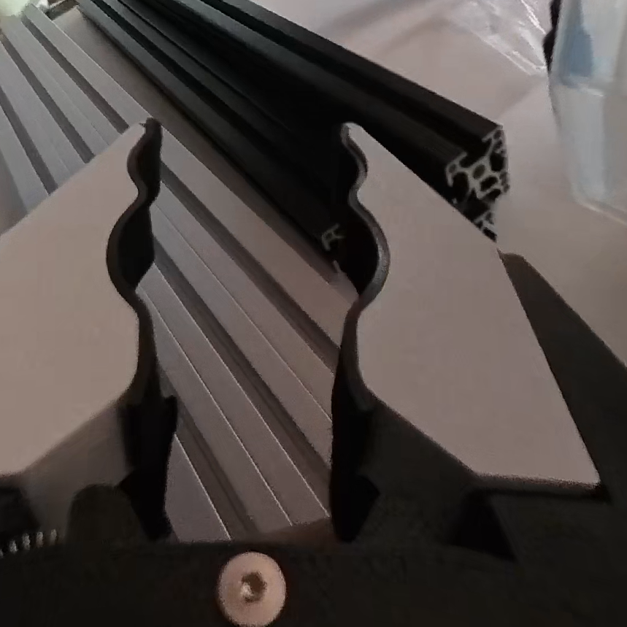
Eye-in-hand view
### What's the length of the vector from the spot at x=63, y=239 to the spot at x=463, y=388 in mm?
The segment joining the spot at x=63, y=239 and the spot at x=463, y=388 has a length of 63 mm.

### What distance is the spot at x=322, y=282 from the camera at in mm?
The spot at x=322, y=282 is at a depth of 252 mm.

### Which would the camera see as farther away: the spot at x=13, y=516 or the spot at x=304, y=368?
Seen from the camera, of the spot at x=13, y=516 and the spot at x=304, y=368 the further one is the spot at x=304, y=368.

### checking depth order, the spot at x=120, y=158 or the spot at x=463, y=388 nearer the camera?
Of the spot at x=120, y=158 and the spot at x=463, y=388, the one in front from the camera's view is the spot at x=463, y=388.

### What's the distance to the spot at x=63, y=239 from the camera position in mm?
The range from the camera to the spot at x=63, y=239 is 91 mm.

### How far into the scene is the spot at x=290, y=44, counting from the camera in mm?
Seen from the camera, the spot at x=290, y=44 lies at a depth of 315 mm.

